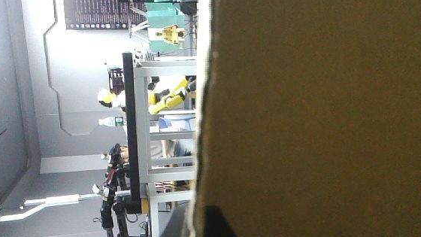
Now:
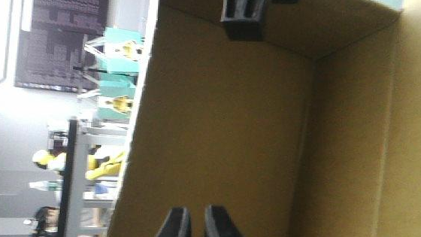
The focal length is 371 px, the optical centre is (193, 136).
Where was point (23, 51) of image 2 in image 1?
out of view
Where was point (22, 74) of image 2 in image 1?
[72, 15]
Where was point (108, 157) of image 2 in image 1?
[167, 90]
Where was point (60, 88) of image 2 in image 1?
[110, 26]
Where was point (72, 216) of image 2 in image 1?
[141, 148]
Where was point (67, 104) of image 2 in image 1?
[119, 42]
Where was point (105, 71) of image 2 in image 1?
[151, 1]
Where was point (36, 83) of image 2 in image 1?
[87, 23]
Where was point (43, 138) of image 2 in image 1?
[104, 79]
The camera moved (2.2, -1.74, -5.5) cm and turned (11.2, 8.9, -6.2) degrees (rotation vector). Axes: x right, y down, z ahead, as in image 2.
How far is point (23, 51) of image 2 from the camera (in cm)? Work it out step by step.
Match in image 1: out of view, so can't triangulate
Depth by eye ~ 496.7 cm
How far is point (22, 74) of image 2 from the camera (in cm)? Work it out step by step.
Match in image 1: (72, 15)
Lens distortion: small
Without the rotation = (72, 15) rotated by (-11.2, -8.9, 6.2) degrees = (22, 71)
Shift in y = 71 - 74 = -3 px, too small to triangulate
Depth by eye ~ 503.7 cm
